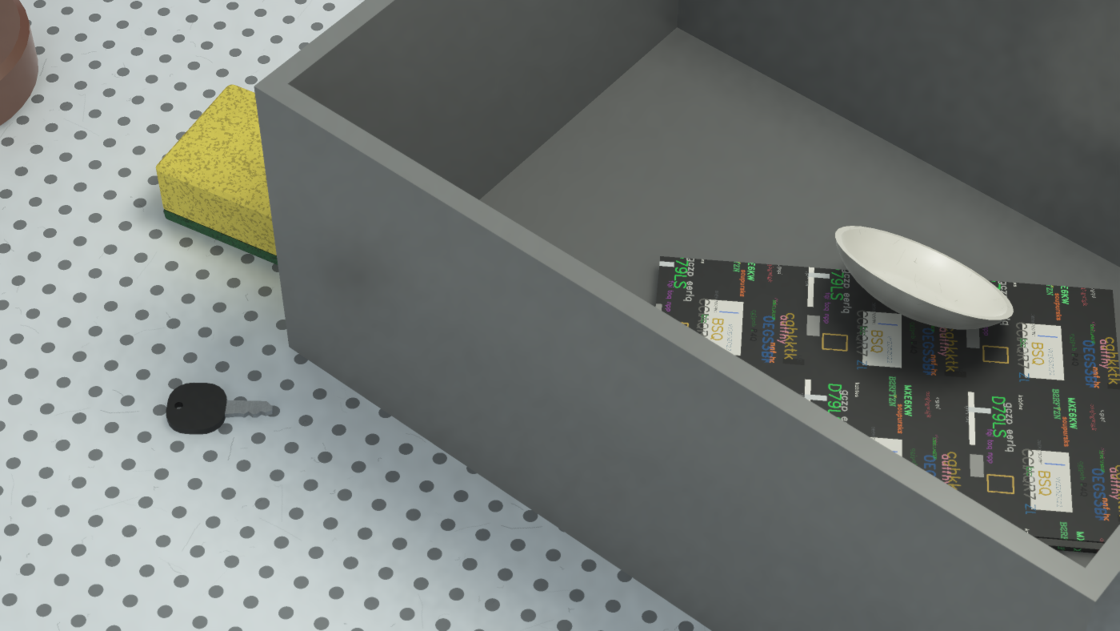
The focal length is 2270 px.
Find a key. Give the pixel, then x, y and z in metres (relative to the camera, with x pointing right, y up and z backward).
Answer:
[207,408], at (-0.162, -0.043, -1.040)

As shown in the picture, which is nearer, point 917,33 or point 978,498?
point 978,498

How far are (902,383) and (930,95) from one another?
0.520 ft

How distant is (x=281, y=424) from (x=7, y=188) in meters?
0.21

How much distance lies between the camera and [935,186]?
113.5cm

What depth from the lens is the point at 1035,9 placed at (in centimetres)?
103.3

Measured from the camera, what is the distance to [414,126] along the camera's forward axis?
1.04 metres

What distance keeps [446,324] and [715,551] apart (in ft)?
0.49

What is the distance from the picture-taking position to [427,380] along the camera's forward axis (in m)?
1.00

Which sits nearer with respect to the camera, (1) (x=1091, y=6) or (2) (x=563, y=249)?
(1) (x=1091, y=6)

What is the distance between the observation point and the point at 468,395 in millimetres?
983

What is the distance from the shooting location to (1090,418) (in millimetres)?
1029

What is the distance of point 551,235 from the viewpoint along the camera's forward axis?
1.11 m

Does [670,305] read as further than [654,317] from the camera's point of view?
Yes

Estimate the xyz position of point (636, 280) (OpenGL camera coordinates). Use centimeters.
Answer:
(3.7, 1.7, -109.3)

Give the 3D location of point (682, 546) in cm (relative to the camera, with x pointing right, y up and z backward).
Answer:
(5.1, -9.6, -94.1)

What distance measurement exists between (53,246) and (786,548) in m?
0.42

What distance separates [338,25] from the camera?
964 millimetres
